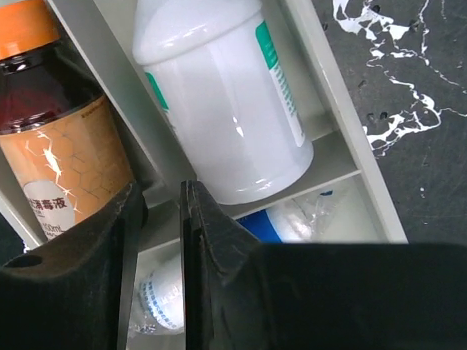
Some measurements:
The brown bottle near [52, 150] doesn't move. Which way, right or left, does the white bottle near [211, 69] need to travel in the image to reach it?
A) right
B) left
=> B
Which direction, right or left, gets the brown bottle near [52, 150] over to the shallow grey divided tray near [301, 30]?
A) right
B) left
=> A
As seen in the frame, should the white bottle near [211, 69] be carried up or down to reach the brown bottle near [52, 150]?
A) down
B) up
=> A
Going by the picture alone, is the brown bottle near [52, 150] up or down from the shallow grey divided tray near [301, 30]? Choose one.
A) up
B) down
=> B
